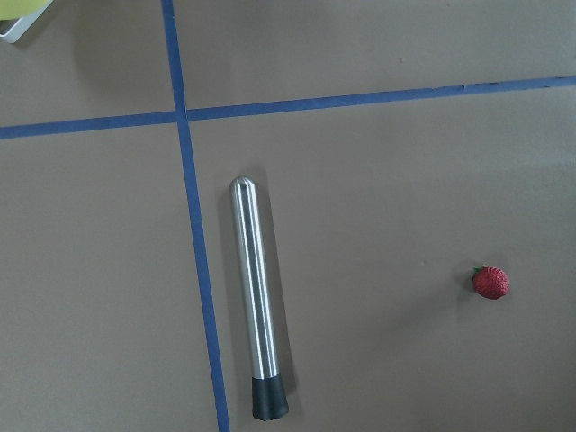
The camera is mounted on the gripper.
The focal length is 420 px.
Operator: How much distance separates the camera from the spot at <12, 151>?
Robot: Along the camera's viewing axis, the spot at <12, 151> is 343 mm out.
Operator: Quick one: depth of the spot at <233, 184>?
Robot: The range from the camera to the spot at <233, 184> is 366 mm.
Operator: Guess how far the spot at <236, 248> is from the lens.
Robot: The spot at <236, 248> lies at roughly 371 mm from the camera.
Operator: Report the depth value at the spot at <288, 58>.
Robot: The spot at <288, 58> sits 375 mm from the camera.
